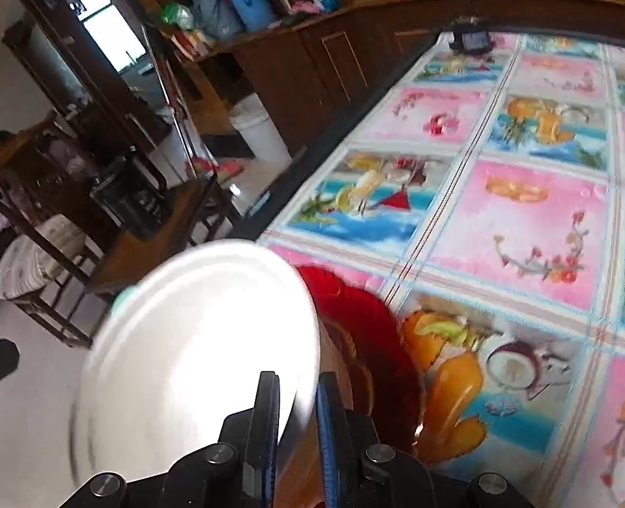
Depth to pixel <195, 169>, please.
2.279 m.
Camera-to-pixel <266, 346> range?
0.170 m.
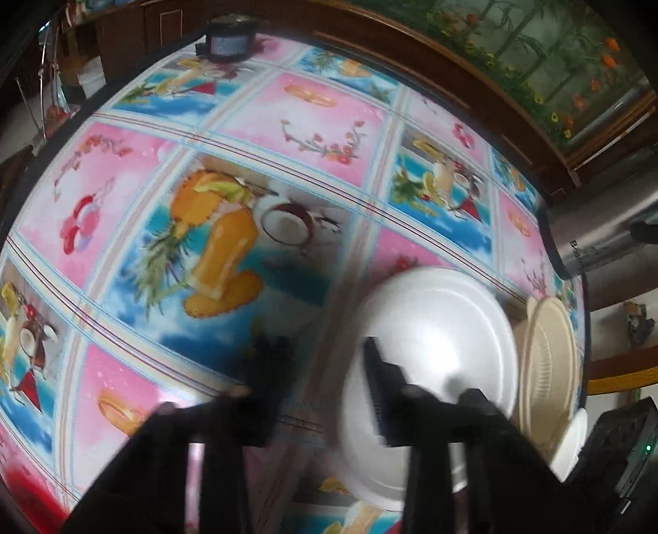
Depth to pixel <277, 448>, please.
0.115 m.
Camera-to-pixel <117, 192> range?
0.124 m.
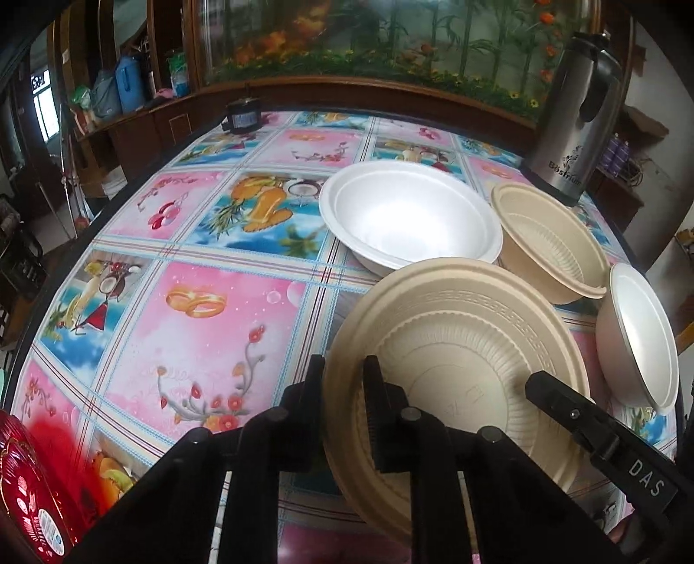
Depth to pixel <437, 80>, please.
0.800 m.
Camera-to-pixel <465, 148> range?
0.365 m.
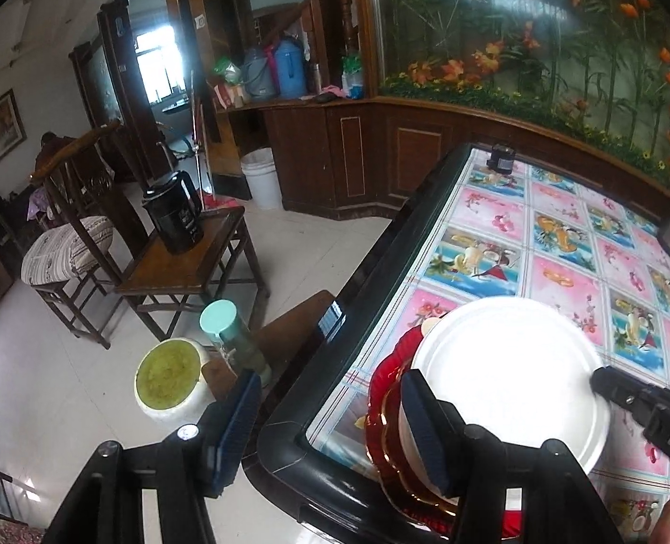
Depth to pixel <116, 454>, please.
0.053 m.
Camera-to-pixel <289, 267> range?
1.499 m.
